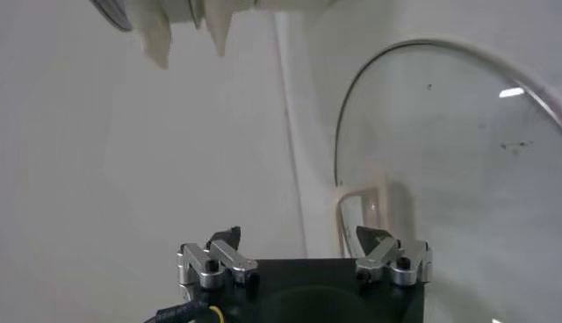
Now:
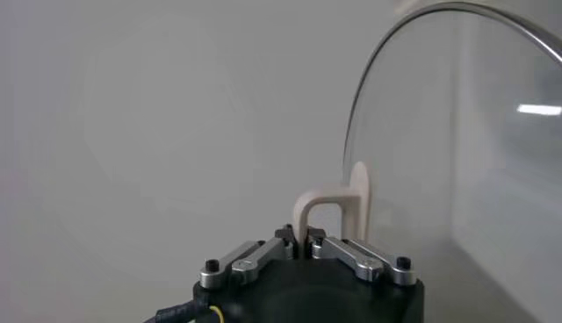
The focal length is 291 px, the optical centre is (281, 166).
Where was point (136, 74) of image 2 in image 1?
out of view
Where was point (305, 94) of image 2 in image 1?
[151, 137]
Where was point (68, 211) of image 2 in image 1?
out of view
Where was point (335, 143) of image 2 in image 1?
[190, 184]
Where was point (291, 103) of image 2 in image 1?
[136, 146]
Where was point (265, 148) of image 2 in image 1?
[112, 197]
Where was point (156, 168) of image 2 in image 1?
out of view
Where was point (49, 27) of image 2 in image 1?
out of view
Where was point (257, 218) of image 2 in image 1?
[112, 276]
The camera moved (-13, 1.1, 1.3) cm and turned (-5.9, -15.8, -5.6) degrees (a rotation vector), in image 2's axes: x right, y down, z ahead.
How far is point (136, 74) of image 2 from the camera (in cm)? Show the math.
Same point in image 1: out of view, so can't triangulate
Depth by eye ≈ 60.4 cm
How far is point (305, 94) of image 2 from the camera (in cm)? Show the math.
Same point in image 1: (151, 137)
Lens distortion: small
With the camera's turn undone = (151, 137) rotated by (5.9, 15.8, 5.6) degrees = (242, 102)
Disparity in x = 242 - 305 = -63 px
Pixels from centre = 242 - 281 = -39 px
Depth = (focal length × move right - pixels from centre × move ahead) / disparity = (291 × (-13) - (-39) × 1.3) / (-63) = (-3783 - (-50.7)) / (-63) = -3732.3 / (-63) = 59.2 cm
